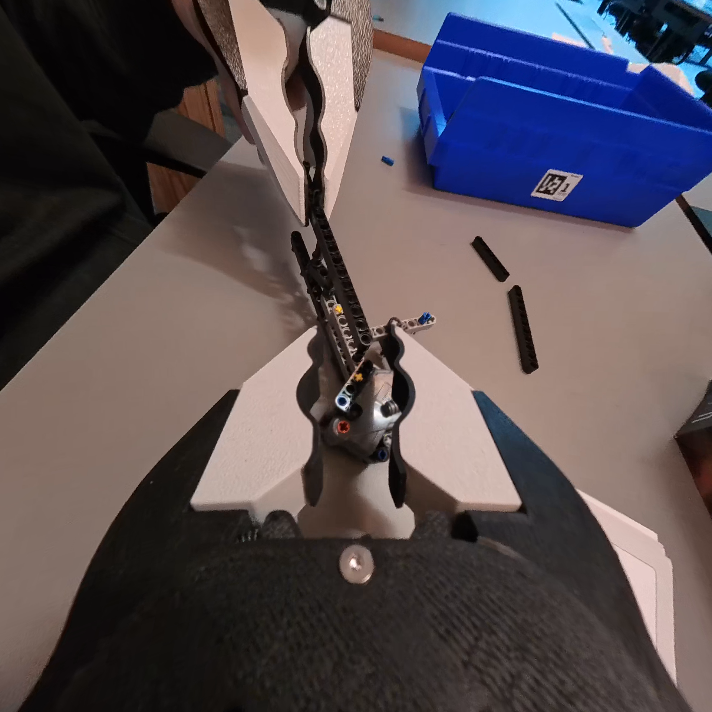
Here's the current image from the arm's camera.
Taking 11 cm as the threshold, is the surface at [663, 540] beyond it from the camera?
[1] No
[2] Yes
2
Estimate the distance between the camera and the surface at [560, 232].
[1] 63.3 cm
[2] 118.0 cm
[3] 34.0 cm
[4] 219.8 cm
3
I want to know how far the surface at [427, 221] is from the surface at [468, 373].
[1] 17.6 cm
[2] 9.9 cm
1
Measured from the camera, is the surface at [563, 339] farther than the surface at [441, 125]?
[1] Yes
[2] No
2
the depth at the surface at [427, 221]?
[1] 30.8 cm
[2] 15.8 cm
1
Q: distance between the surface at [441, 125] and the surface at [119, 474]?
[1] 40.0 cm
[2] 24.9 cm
1
